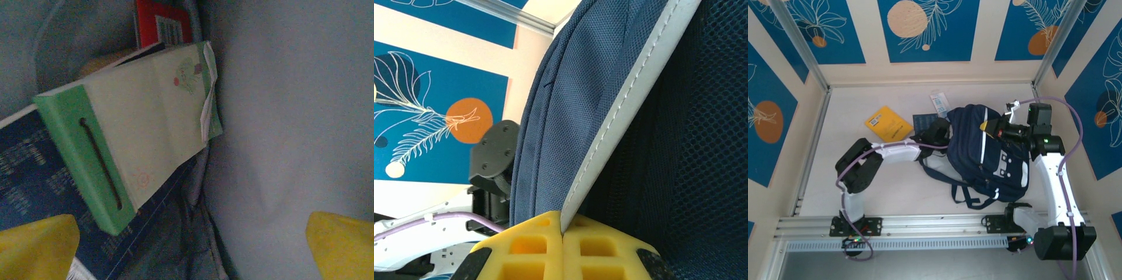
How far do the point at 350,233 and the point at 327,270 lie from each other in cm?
2.0

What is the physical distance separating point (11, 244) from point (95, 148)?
0.054 m

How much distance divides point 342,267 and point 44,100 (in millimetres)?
127

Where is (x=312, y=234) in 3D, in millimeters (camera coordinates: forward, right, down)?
(90, 49, 38)

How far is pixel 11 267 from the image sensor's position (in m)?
0.062

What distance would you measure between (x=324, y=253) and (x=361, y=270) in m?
0.017

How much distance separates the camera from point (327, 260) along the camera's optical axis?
8.1 cm

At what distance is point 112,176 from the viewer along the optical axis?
0.414ft

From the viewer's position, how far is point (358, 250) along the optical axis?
0.066m

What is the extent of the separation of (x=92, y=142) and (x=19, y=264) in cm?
6.1

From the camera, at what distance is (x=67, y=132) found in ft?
0.339

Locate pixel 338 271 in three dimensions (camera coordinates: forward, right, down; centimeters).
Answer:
(7.6, 5.0, 4.4)

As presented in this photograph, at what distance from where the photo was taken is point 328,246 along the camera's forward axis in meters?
0.080

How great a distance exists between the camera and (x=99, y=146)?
11.8 centimetres

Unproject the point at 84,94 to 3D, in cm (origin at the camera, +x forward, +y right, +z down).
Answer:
(10.9, -4.9, -2.1)

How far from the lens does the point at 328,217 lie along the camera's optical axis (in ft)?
0.270

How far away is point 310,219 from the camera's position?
0.092 meters
